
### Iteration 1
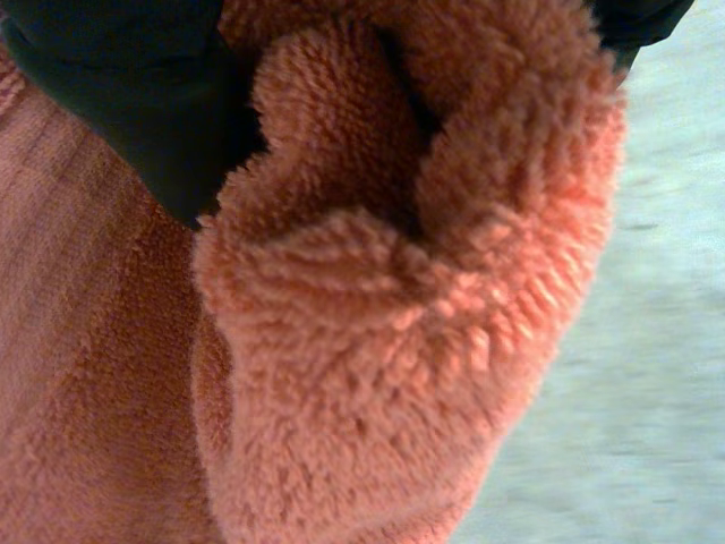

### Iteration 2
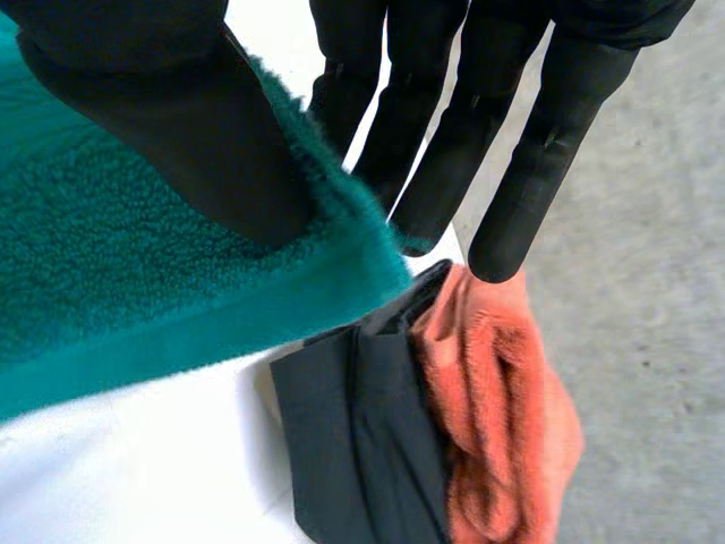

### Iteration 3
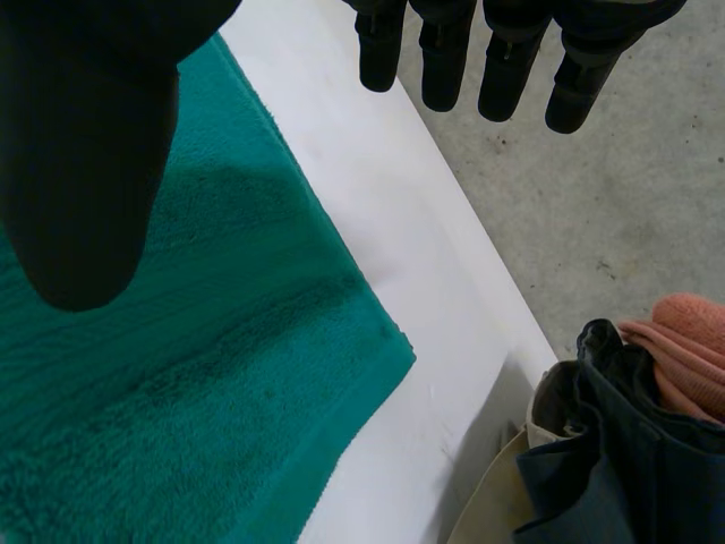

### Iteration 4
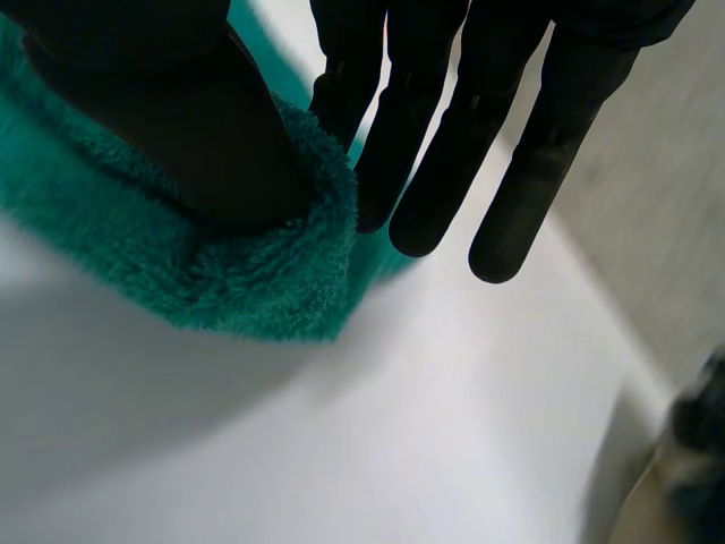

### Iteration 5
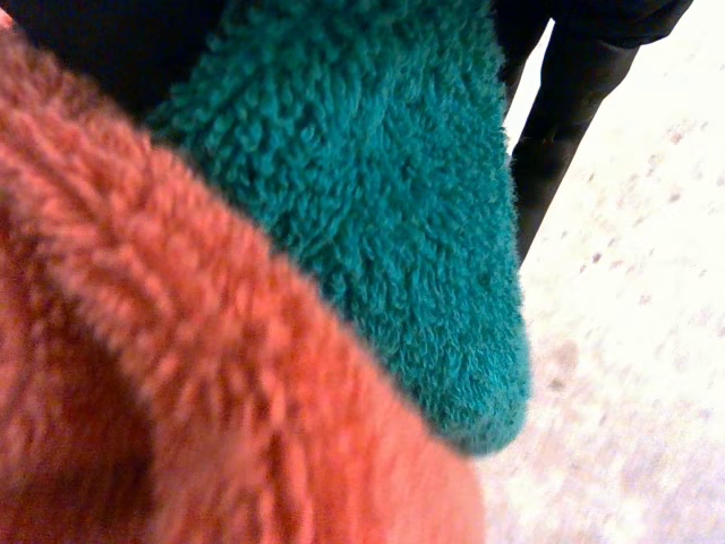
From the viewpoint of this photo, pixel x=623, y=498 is 419 mm away.
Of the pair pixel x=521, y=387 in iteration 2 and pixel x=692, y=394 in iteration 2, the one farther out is pixel x=692, y=394 in iteration 2.
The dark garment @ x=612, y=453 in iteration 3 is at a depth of 187 mm.
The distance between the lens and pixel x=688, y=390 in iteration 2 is 575 mm.
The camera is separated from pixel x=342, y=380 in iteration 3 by 216 mm.
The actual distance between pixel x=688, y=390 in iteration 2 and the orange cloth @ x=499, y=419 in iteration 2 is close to 498 mm.
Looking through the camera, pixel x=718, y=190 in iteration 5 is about 476 mm away.
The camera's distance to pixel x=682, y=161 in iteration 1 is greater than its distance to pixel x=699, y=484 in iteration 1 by 115 mm.
